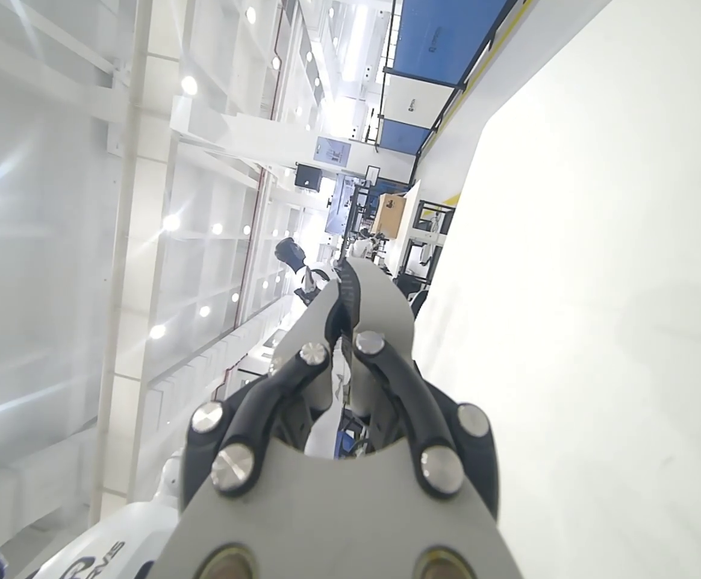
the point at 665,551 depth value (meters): 0.141
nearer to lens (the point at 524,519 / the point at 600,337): point at 600,337
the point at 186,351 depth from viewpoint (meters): 4.415
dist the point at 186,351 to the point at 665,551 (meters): 5.161
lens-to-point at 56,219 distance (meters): 2.421
